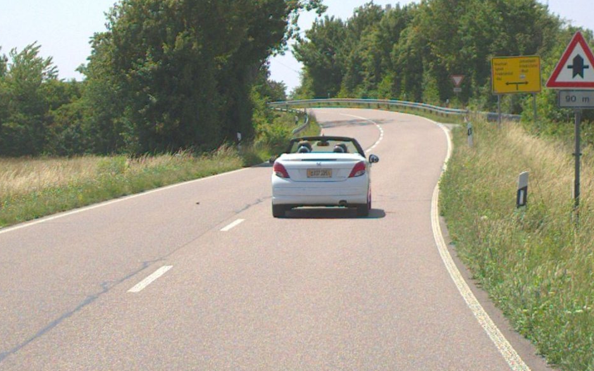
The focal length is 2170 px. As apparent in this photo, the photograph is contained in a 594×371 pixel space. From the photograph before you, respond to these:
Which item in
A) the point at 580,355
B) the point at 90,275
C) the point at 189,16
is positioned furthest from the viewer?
the point at 189,16

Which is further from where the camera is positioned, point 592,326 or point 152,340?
point 152,340

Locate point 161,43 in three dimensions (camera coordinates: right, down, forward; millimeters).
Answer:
(-4798, -5016, 76928)

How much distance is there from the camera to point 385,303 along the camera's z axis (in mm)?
19729

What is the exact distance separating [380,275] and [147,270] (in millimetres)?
2628

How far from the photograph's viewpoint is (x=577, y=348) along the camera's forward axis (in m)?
14.7

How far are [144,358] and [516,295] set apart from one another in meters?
5.60

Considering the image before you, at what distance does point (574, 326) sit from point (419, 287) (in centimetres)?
609

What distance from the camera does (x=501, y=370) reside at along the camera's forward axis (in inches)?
572

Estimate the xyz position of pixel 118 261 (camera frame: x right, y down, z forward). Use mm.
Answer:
(-2087, 886, 25338)

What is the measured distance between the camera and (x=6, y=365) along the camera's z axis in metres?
14.5

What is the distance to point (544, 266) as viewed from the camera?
20443 mm

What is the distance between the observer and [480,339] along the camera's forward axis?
16651 mm

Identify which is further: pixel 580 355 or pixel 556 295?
pixel 556 295

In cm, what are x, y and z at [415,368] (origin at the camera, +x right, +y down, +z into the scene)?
(80, 122, 1464)

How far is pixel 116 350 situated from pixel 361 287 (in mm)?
6456

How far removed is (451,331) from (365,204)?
63.5ft

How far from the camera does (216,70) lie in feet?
251

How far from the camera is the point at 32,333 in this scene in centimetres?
1670

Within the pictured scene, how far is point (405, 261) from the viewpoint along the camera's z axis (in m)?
25.4

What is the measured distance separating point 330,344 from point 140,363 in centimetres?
197

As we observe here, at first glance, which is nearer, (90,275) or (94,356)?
(94,356)

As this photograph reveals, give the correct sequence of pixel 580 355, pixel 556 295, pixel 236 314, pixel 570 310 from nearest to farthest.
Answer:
pixel 580 355 < pixel 570 310 < pixel 556 295 < pixel 236 314
